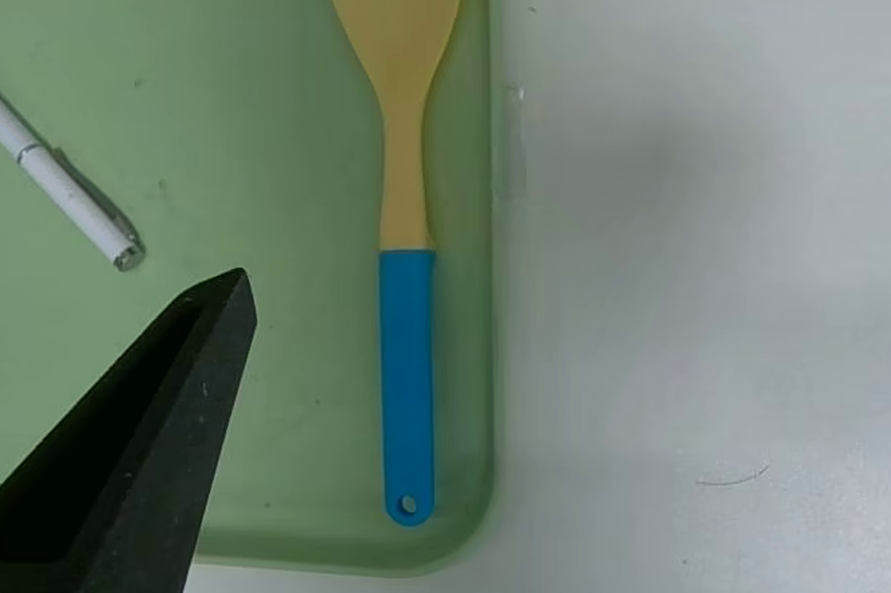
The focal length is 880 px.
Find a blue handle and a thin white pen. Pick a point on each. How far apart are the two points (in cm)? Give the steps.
Blue handle: pixel (408, 264), depth ≈ 24.2 cm
Thin white pen: pixel (108, 233), depth ≈ 26.4 cm
Gap across the image ≈ 9.4 cm
Depth gap = 26.4 − 24.2 = 2.2 cm
Straight-line distance = √(gap across the image² + depth gap²) = √(9.4² + 2.2²) = 9.7 cm
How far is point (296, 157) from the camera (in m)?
0.26
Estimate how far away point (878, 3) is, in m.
0.23
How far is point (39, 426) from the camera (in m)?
0.28
